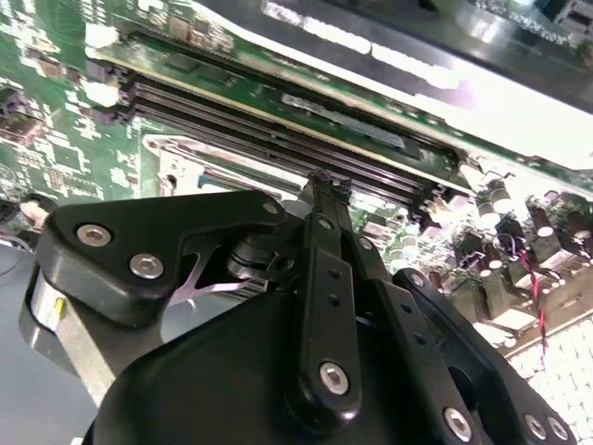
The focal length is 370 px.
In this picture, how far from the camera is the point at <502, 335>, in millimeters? 194 mm.
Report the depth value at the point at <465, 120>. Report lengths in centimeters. 7.1 cm.
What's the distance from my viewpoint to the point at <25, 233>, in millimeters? 241 mm.
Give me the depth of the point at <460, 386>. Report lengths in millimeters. 93 mm.
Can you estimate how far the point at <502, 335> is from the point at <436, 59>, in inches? 7.0 in.
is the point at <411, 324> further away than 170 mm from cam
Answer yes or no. No.
